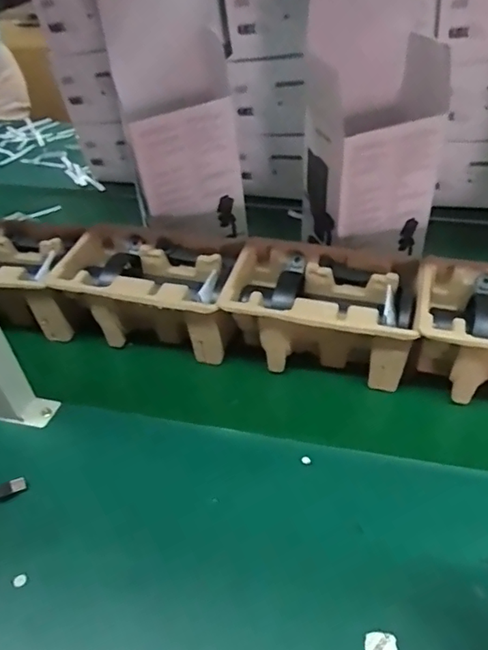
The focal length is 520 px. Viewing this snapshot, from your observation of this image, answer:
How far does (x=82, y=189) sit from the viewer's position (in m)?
1.05

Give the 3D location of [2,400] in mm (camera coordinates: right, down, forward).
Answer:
(-277, 87, 599)

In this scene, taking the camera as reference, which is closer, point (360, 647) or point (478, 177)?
point (360, 647)

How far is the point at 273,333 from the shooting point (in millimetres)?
596

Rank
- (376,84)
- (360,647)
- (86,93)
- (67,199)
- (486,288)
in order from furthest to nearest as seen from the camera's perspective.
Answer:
(67,199) > (86,93) > (376,84) > (486,288) > (360,647)

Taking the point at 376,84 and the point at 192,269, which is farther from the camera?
the point at 376,84

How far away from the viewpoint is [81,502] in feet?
1.74

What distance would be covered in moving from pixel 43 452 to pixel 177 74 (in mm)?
590

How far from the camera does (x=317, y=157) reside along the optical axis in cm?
70.8

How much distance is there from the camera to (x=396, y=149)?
649 mm

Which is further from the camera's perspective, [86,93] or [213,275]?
[86,93]

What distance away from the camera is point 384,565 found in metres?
0.44

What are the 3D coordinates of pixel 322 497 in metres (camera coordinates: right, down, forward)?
(0.077, 0.170, 0.498)

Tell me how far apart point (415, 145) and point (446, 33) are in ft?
0.66

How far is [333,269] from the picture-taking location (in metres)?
0.65

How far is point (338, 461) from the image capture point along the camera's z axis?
21.25 inches

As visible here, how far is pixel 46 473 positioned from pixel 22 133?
1.07 m

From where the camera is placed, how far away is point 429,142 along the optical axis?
0.66 meters

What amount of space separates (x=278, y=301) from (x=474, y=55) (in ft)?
1.55

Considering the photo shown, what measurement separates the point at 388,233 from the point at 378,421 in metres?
0.27

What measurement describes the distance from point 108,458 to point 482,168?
72.1 centimetres

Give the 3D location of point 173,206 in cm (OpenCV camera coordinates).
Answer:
(-10.6, -17.7, 79.0)

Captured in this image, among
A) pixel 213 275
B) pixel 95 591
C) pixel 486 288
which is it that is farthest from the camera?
pixel 213 275
